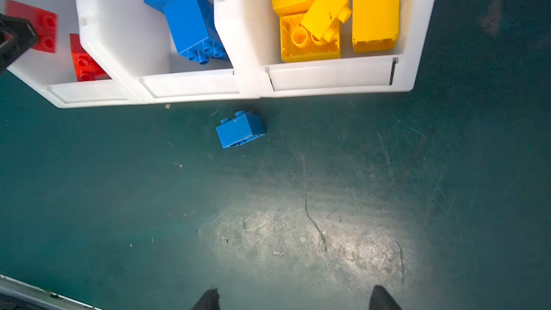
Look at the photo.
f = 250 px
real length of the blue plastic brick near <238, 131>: 0.041 metres
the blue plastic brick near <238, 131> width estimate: 0.023 metres
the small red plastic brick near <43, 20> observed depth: 0.215 metres
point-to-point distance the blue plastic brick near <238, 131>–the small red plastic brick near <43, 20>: 0.187 metres
